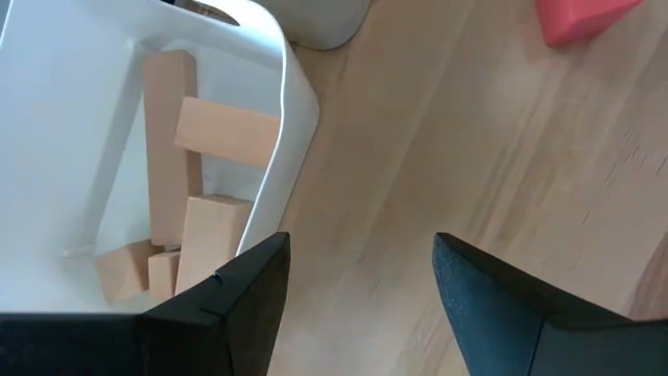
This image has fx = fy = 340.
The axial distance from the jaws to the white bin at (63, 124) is 10.0 centimeters.
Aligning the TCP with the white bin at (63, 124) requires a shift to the left.
